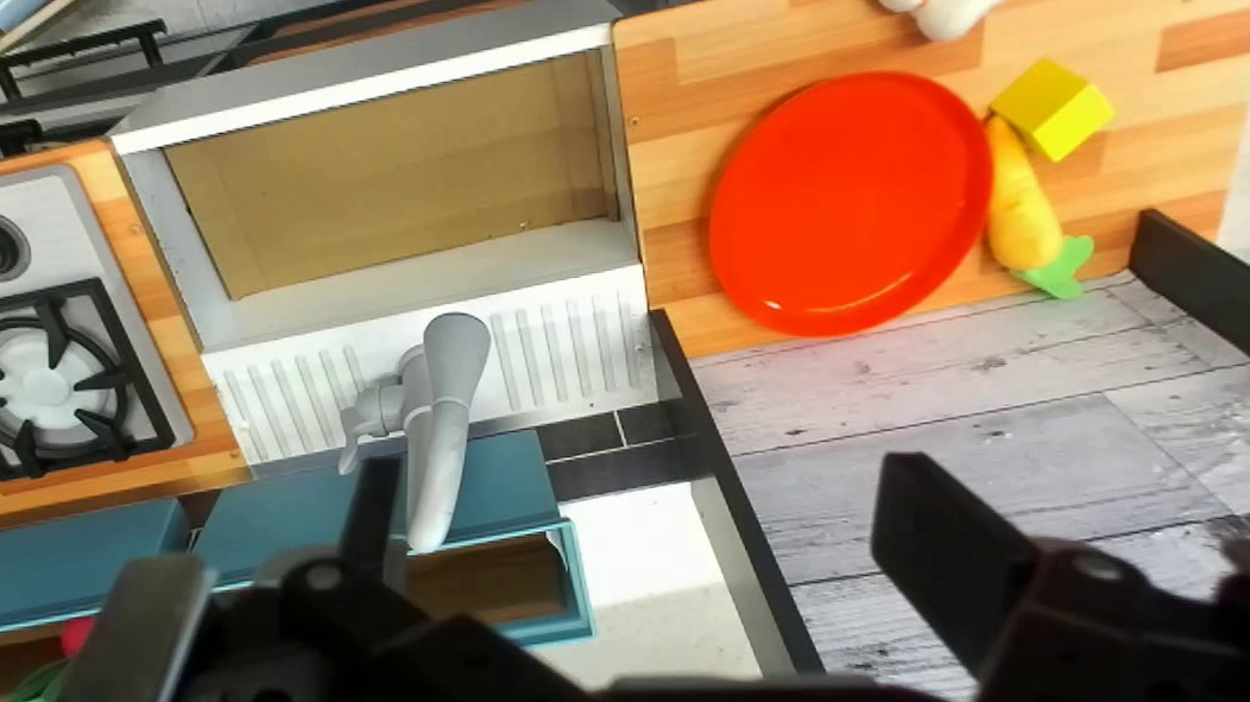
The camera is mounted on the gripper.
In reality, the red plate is eighteen centimetres wide.
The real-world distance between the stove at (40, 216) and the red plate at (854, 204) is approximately fifty-six centimetres.
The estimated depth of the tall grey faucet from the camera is sixty centimetres.
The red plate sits fifty-nine centimetres from the camera.
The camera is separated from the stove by sixty-one centimetres.
